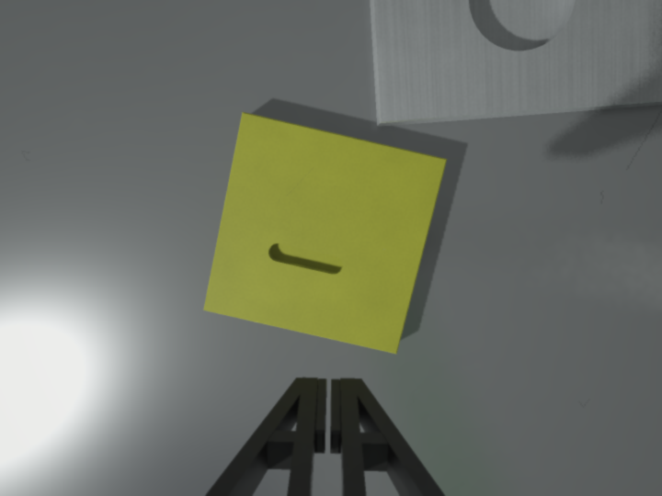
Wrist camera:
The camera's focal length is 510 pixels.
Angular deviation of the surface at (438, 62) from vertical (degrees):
90
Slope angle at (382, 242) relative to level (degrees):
0
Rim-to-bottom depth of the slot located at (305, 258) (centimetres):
0.4
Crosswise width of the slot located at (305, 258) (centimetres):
0.7
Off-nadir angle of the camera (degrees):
8
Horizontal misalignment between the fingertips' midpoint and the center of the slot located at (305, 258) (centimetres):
1.7
